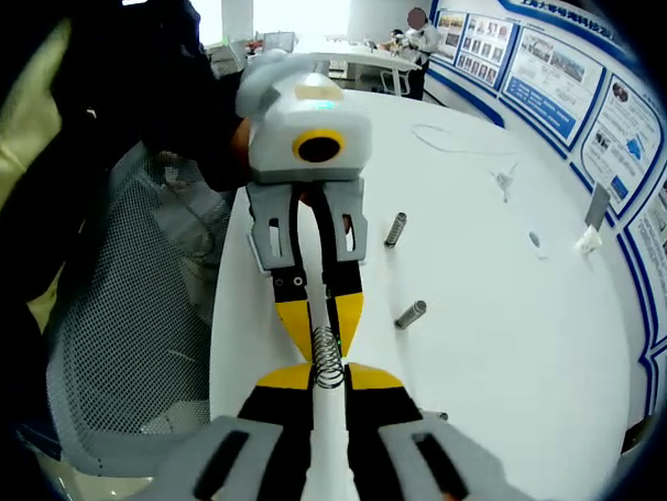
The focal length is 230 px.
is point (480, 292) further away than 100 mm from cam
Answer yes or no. Yes.
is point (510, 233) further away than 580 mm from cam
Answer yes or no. No.
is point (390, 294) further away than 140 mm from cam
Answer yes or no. Yes.
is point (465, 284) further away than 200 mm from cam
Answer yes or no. Yes.
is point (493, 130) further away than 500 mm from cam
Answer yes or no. Yes.
